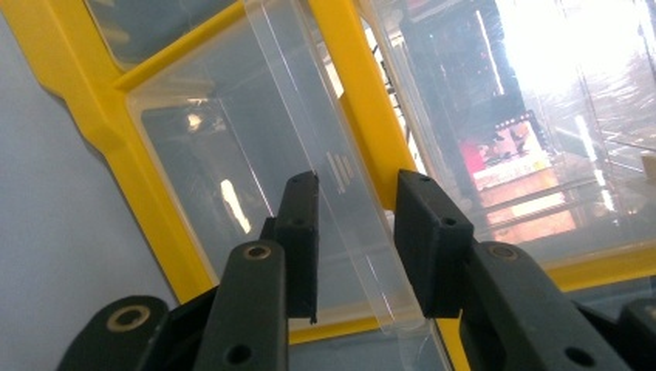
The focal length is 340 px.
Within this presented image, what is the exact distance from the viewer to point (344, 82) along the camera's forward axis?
0.104 metres

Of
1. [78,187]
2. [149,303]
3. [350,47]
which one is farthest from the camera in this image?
[78,187]

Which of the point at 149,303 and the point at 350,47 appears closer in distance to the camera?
the point at 149,303

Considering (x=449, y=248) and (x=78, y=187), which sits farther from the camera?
(x=78, y=187)

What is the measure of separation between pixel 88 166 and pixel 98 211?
19 millimetres

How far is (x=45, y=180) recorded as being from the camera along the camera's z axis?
121mm

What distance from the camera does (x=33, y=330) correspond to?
0.344 feet

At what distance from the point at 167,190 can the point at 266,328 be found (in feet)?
0.342

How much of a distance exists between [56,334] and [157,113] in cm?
8.8

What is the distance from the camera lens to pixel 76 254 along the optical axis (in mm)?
123

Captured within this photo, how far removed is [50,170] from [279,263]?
0.111 m

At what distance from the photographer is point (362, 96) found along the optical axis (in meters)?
0.104

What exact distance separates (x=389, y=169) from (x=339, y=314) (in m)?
0.070

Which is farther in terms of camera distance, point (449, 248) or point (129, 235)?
point (129, 235)

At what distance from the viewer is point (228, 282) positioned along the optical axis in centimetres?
6.1

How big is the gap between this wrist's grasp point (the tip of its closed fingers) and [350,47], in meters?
0.050

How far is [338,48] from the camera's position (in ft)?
0.335

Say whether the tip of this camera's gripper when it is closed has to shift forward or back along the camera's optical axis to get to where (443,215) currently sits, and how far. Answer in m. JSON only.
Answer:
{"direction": "back", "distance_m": 0.038}

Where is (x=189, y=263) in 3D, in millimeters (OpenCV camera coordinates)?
(-56, 32, 137)

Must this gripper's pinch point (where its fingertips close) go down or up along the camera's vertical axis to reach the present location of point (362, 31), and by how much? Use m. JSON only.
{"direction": "up", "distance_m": 0.053}

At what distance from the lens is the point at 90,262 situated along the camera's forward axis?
12.6 centimetres

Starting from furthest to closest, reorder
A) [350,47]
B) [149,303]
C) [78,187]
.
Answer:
[78,187] > [350,47] > [149,303]

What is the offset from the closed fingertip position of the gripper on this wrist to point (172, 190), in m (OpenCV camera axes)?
(-0.072, -0.004, 0.025)

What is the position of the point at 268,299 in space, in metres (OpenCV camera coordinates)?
(-0.010, 0.019, 0.057)

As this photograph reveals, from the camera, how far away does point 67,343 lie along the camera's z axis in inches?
4.40

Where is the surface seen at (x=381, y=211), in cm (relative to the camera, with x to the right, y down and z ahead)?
(1.5, 0.7, 9.5)

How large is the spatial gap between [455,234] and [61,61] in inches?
5.75
